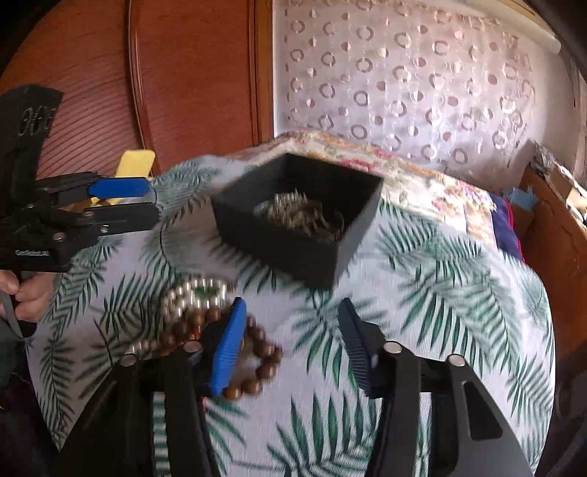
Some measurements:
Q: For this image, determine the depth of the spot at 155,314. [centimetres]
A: 17 centimetres.
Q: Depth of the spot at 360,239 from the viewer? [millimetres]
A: 204 millimetres.
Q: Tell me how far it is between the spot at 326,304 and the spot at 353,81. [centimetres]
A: 203 centimetres.
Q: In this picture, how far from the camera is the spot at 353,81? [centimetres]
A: 150 centimetres.
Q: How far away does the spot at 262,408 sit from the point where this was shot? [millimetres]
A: 118 millimetres.
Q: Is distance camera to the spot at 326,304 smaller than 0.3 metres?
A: Yes.
